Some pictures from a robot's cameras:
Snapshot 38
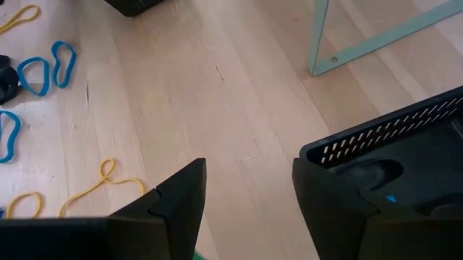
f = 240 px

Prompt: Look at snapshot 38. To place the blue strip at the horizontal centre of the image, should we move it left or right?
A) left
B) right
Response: B

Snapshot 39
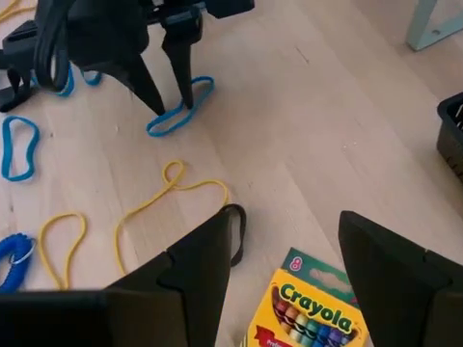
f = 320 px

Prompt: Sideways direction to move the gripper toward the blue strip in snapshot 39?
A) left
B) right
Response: A

